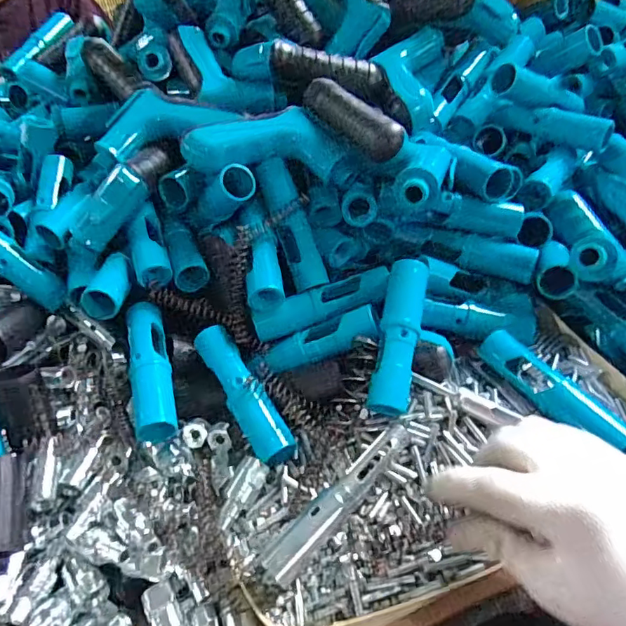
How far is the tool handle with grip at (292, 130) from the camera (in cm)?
44.2
